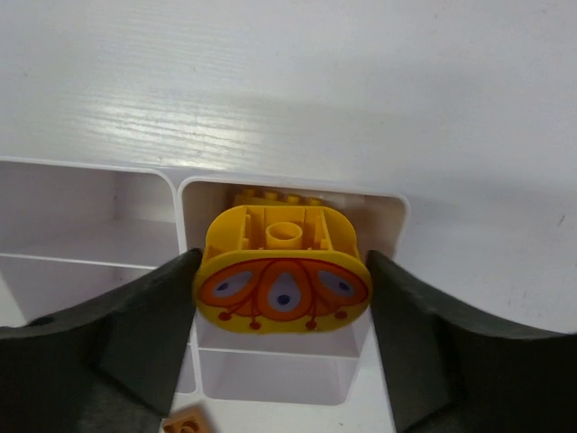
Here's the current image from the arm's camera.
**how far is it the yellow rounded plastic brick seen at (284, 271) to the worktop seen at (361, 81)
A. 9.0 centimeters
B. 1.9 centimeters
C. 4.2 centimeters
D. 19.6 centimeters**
D. 19.6 centimeters

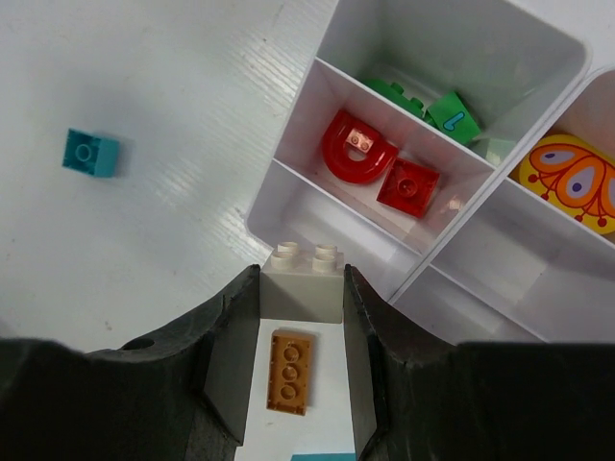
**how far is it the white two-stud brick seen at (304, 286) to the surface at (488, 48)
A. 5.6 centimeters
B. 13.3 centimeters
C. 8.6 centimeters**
B. 13.3 centimeters

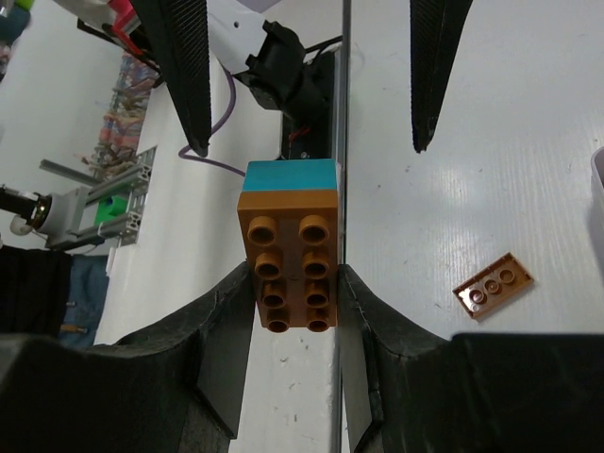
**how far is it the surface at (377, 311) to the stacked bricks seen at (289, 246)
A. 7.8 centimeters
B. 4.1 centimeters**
B. 4.1 centimeters

